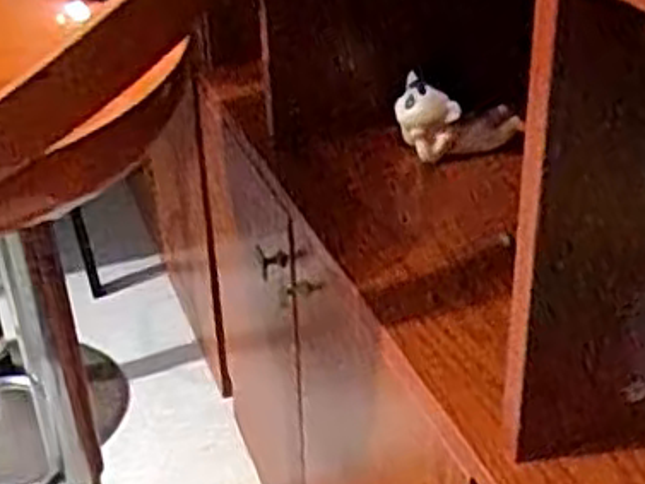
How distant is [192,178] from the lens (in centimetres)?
159.1

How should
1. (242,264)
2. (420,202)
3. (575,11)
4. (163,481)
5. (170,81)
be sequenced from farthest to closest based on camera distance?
(242,264), (163,481), (420,202), (170,81), (575,11)

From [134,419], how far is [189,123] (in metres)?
0.455

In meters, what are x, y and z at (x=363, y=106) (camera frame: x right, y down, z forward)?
(0.040, -0.137, 1.069)

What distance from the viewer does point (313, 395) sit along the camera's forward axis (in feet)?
4.229

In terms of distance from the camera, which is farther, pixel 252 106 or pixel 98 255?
pixel 98 255

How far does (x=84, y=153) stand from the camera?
2.406 ft

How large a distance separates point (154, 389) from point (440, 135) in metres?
0.763

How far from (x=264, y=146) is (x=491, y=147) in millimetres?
284

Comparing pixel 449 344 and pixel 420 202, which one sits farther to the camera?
pixel 420 202

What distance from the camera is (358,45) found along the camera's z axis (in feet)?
3.194

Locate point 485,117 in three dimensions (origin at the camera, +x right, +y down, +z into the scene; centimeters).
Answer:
(15.1, -11.6, 99.3)

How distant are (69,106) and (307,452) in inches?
29.95

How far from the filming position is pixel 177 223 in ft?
5.687

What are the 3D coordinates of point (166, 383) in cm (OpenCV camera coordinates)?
(-24.3, 22.1, 157.6)

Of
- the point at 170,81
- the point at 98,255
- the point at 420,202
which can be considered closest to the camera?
the point at 170,81

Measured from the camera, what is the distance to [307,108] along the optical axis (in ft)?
3.597

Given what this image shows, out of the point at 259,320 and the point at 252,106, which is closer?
the point at 252,106

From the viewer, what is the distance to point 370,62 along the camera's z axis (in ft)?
3.273

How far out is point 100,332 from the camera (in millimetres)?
1808

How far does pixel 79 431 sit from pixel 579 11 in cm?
84.8

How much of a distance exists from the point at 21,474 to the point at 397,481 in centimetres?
54.8

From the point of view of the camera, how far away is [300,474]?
1301mm
